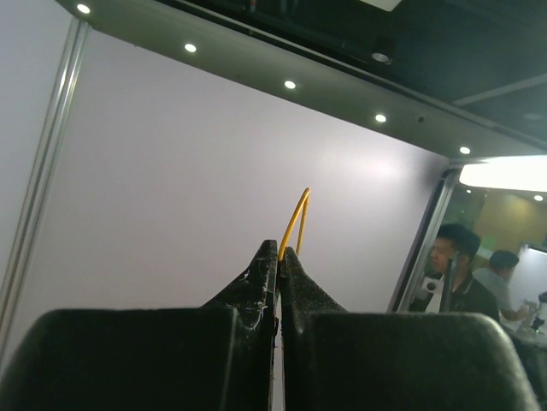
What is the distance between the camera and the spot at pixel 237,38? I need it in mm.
The spot at pixel 237,38 sits about 3318 millimetres away.

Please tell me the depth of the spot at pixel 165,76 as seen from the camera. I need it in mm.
About 842 millimetres.

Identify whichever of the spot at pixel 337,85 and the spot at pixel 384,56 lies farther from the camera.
Farther: the spot at pixel 337,85

